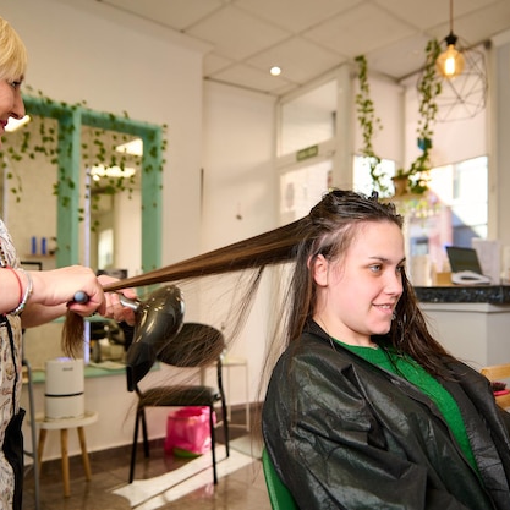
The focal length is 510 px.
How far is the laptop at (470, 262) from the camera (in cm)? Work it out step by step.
Opposite edges: (451, 279), (490, 279)
Real span ≈ 23.9 cm
Apparent span = 490 − 451 = 39 px
Depth = focal length × real span ÷ apparent span = 510 × 23.9 ÷ 39 = 312.5 cm
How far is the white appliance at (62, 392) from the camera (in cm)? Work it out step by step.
Opposite edges: (63, 357), (65, 418)
Real span ≈ 37.1 cm
Apparent span = √((65 − 63)² + (418 − 357)²) = 61 px
Depth = focal length × real span ÷ apparent span = 510 × 37.1 ÷ 61 = 310.2 cm
